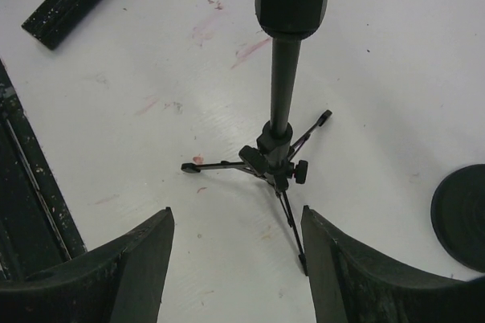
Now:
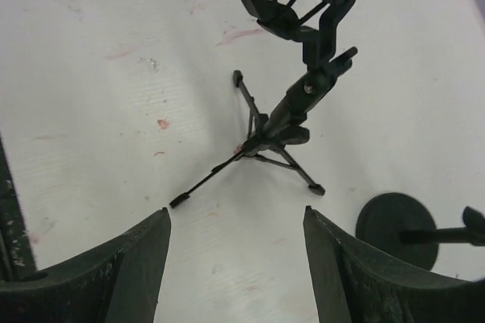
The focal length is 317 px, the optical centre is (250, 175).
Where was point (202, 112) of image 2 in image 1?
[233, 138]
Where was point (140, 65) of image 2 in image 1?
[166, 111]
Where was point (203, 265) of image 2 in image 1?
[268, 291]
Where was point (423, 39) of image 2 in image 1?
out of view
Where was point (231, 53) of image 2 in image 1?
[248, 71]
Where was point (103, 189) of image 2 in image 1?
hidden
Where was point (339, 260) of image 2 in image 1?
on the gripper
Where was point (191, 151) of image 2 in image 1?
[230, 179]
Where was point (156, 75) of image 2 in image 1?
[182, 115]
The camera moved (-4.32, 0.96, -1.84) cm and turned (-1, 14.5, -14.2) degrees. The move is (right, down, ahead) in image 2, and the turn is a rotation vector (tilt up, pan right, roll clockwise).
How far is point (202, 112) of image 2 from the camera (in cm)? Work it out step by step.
Match in image 1: (233, 138)
Lens distortion: small
Corrected for the turn = (233, 138) rotated by (1, -14.5, 14.2) degrees = (161, 117)
Parallax in x = 161 - 202 = -41 px
Pixels from centre = 161 - 250 = -89 px
Depth = (focal length * move right - pixels from centre * move ahead) / parallax = (317 * (-4.32) - (-89) * (-1.84)) / (-41) = (-1369.44 - 163.76) / (-41) = -1533.2 / (-41) = 37.4 cm
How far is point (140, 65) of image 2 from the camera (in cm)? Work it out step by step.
Match in image 1: (166, 111)
Lens distortion: small
Corrected for the turn = (166, 111) rotated by (1, -14.5, 14.2) degrees = (94, 67)
Parallax in x = 94 - 140 = -46 px
Pixels from centre = 94 - 250 = -156 px
Depth = (focal length * move right - pixels from centre * move ahead) / parallax = (317 * (-4.32) - (-156) * (-1.84)) / (-46) = (-1369.44 - 287.04) / (-46) = -1656.48 / (-46) = 36.0 cm
